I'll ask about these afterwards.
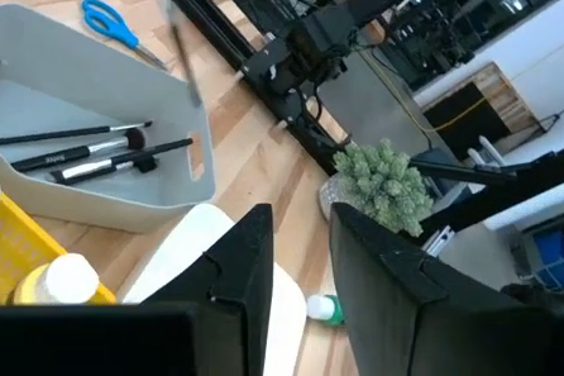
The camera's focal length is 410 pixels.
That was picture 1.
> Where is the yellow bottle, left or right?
left
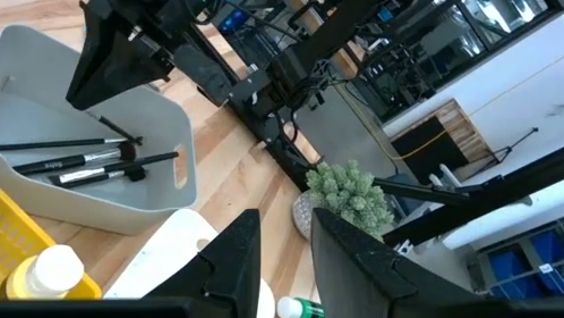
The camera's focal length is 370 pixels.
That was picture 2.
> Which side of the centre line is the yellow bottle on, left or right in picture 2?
left
